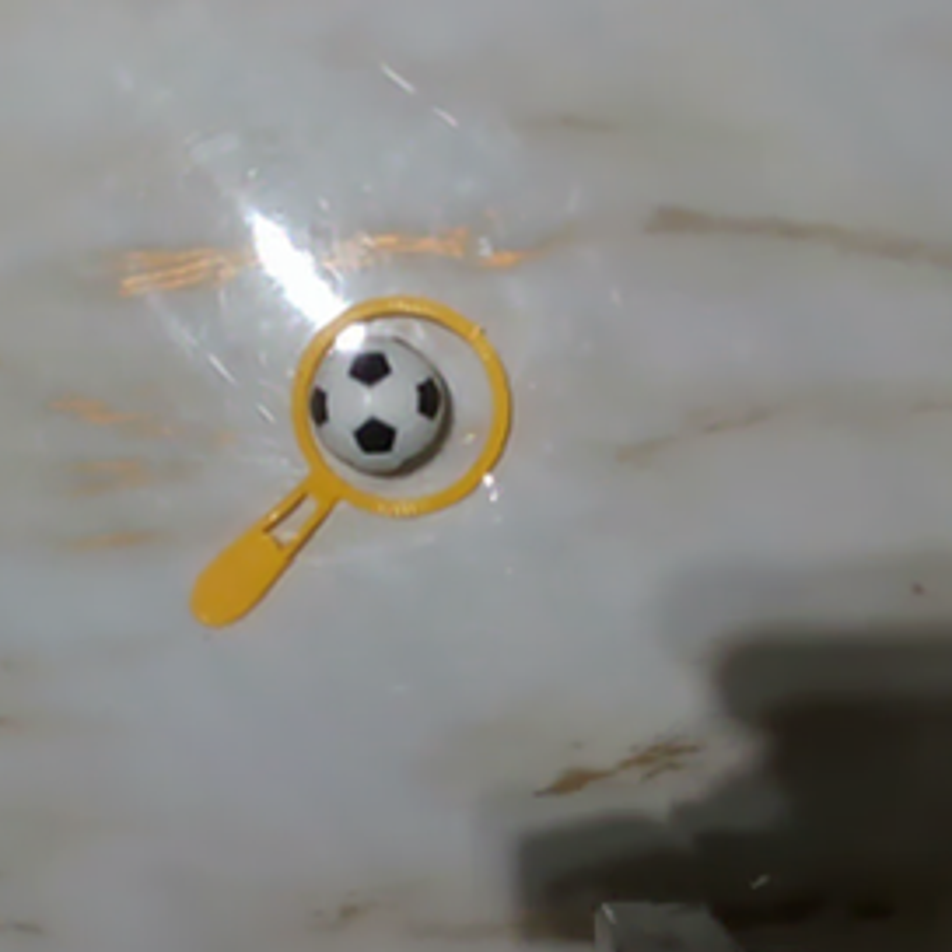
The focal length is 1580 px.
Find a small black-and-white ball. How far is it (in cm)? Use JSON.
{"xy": [376, 397], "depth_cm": 40.2}
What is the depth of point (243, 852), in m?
0.45
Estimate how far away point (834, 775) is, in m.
0.44
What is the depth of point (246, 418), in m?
0.44
